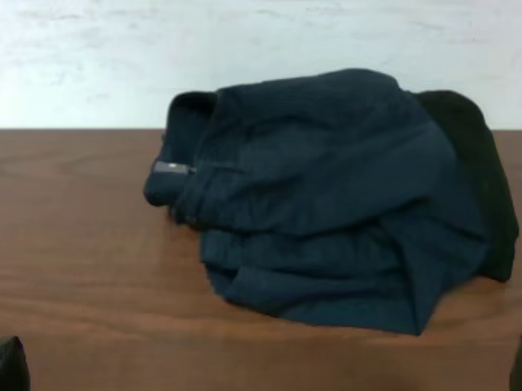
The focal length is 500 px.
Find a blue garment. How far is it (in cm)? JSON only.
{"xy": [308, 168], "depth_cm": 40.7}
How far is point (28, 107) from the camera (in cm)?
63.0
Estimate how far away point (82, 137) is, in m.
0.616
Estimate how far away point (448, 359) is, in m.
0.310
